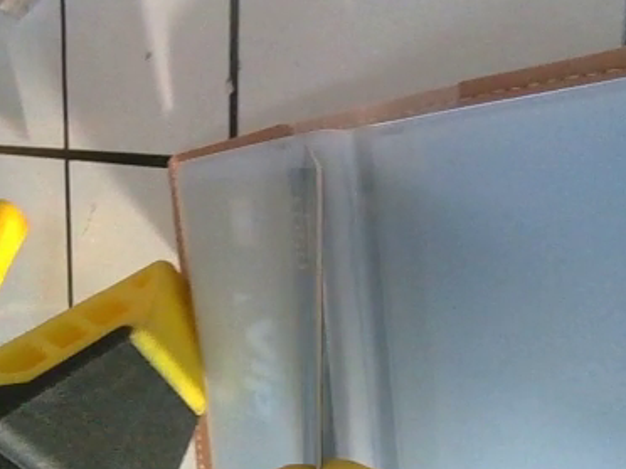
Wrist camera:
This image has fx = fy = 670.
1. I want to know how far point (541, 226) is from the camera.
About 11 cm.
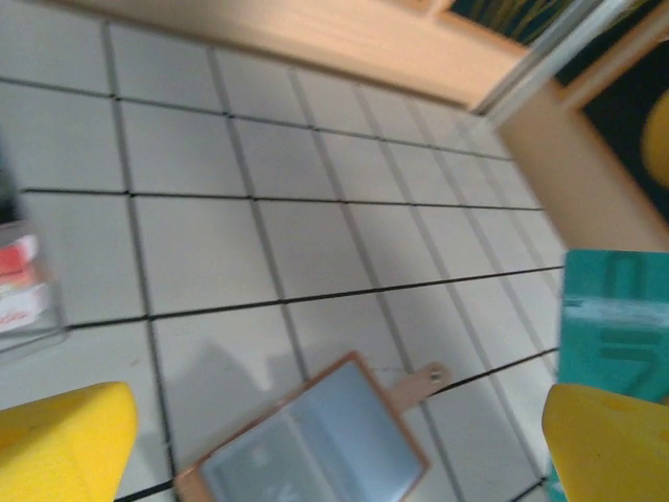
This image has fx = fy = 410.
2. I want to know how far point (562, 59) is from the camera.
About 66 cm.
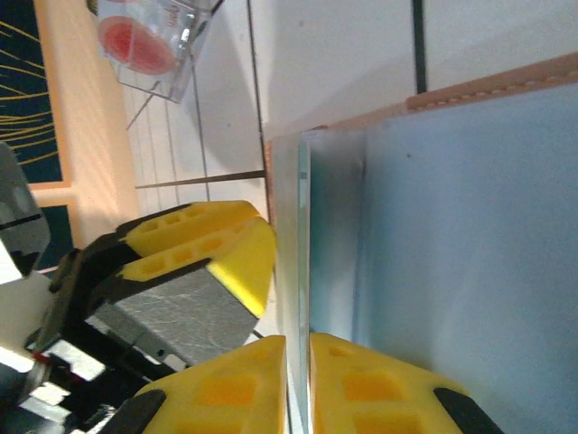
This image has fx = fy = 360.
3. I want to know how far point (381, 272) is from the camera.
About 11 cm.
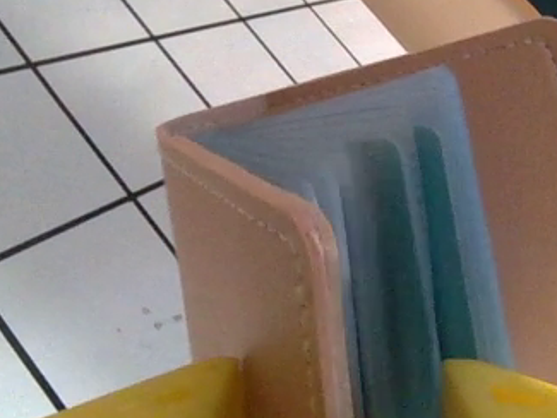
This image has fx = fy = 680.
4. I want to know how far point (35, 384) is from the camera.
About 31 cm.
